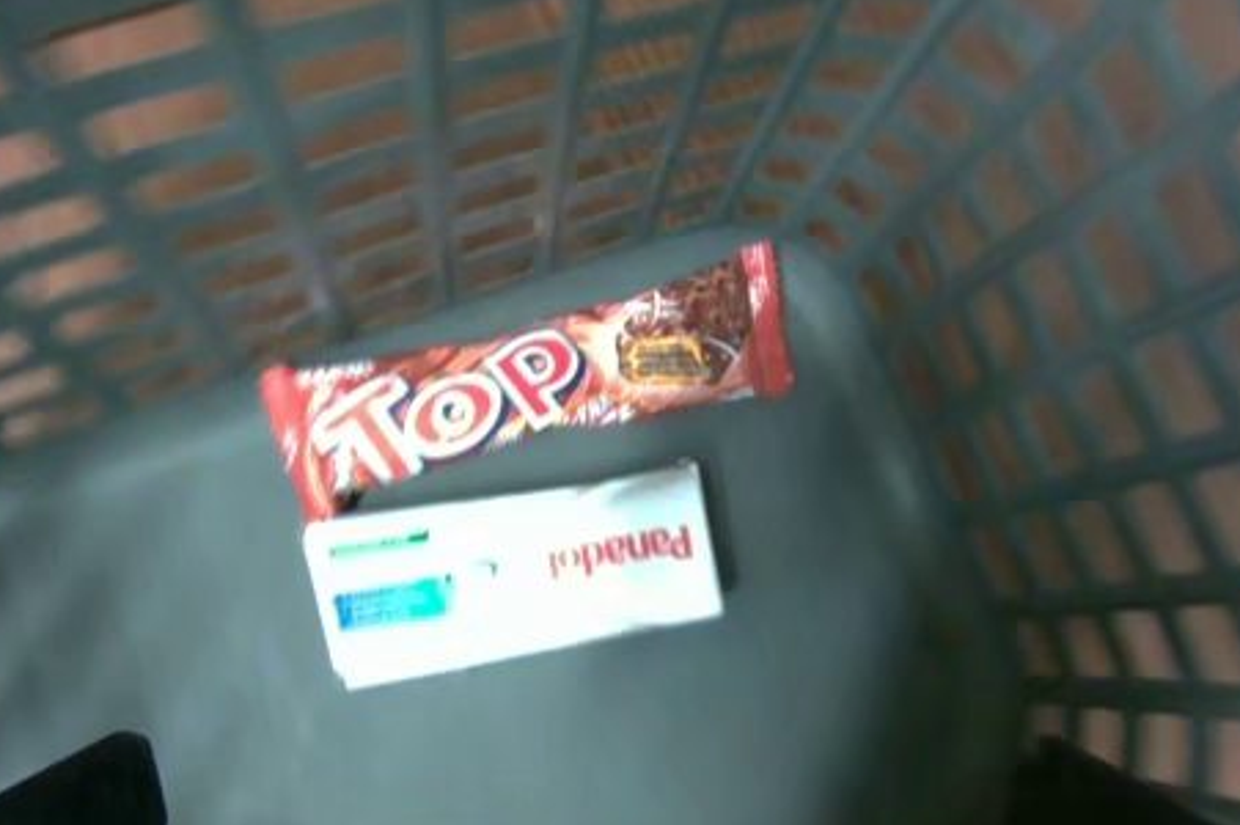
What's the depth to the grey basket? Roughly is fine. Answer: The z-distance from the camera to the grey basket is 181 millimeters.
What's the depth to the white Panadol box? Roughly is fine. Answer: The z-distance from the camera to the white Panadol box is 276 millimeters.
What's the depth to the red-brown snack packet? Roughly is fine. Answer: The z-distance from the camera to the red-brown snack packet is 310 millimeters.
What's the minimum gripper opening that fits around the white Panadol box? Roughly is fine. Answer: Width-wise, the white Panadol box comes in at 49 millimeters.
